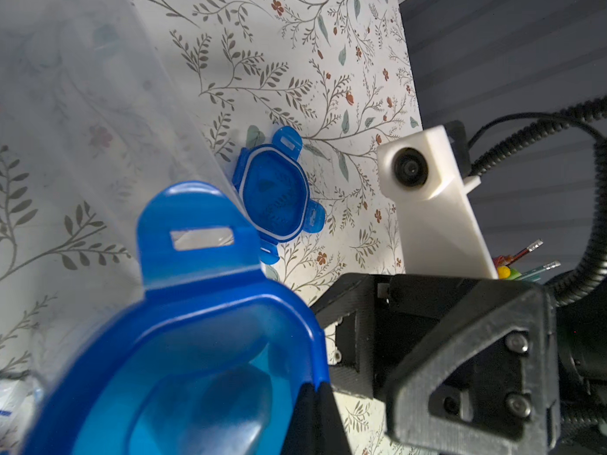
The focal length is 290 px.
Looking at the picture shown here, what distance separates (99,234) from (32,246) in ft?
0.100

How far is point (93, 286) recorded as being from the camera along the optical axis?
0.179 m

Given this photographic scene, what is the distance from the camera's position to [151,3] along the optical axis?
0.712 feet

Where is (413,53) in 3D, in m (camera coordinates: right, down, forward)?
(0.214, -0.314, 0.564)

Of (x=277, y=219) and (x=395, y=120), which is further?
(x=395, y=120)

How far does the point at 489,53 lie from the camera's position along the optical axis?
48.6 cm

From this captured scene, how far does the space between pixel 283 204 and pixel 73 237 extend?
0.162 meters

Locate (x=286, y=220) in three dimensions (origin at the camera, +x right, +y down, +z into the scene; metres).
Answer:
(-0.016, -0.006, 0.286)

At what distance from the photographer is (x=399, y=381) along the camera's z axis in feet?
0.271

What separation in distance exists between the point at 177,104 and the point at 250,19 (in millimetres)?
119

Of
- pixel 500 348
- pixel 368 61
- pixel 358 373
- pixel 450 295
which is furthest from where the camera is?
pixel 368 61

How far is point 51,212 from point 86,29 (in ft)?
0.361

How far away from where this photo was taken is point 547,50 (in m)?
0.438

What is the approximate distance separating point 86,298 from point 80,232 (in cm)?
3.7

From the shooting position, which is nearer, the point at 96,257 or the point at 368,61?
the point at 96,257

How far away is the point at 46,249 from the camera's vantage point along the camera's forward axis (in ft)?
0.544

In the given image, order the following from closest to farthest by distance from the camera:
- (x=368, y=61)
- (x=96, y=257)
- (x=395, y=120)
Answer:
(x=96, y=257) → (x=368, y=61) → (x=395, y=120)

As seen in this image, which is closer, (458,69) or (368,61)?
(368,61)

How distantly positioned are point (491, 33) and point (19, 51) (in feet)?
1.964

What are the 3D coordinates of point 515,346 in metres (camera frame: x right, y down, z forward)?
(0.074, 0.039, 0.099)

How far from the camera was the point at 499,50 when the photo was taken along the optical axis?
0.477 meters

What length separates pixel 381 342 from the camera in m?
0.158

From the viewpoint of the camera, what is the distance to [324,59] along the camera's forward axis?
35.0 centimetres
